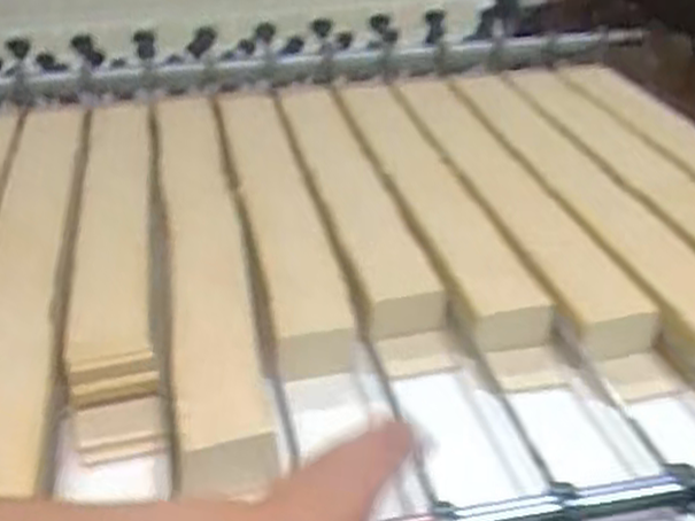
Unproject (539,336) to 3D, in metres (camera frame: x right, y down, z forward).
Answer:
(0.186, 0.074, 0.873)

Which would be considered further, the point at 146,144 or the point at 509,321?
the point at 146,144

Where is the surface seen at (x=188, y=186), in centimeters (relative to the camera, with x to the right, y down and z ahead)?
(-20.0, -9.3, 112.0)

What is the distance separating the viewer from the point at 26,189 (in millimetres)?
1028

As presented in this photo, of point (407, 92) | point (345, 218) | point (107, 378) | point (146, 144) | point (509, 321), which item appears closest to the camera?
point (107, 378)

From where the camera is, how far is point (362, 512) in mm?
565

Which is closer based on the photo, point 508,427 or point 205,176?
point 508,427

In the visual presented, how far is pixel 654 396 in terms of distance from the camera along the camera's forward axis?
84.0 centimetres

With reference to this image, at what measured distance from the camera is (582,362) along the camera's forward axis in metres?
0.854

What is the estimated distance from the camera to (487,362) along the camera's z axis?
0.885 m

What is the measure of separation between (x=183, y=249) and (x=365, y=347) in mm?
295

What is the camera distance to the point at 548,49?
64.49 inches

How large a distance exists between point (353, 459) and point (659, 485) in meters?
0.244

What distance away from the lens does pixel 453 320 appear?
3.080 ft

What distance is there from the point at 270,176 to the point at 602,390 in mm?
506

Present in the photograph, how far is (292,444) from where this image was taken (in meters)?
0.752

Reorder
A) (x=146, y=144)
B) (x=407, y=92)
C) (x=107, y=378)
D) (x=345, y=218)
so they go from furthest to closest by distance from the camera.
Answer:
(x=407, y=92) > (x=146, y=144) > (x=345, y=218) > (x=107, y=378)

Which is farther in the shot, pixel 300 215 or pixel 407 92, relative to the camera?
pixel 407 92

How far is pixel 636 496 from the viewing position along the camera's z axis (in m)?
0.685

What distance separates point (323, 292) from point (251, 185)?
25.6 cm

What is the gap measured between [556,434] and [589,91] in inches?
30.89

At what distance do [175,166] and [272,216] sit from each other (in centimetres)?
17.0

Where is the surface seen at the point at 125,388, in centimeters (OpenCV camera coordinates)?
(-20.1, 11.6, 80.3)
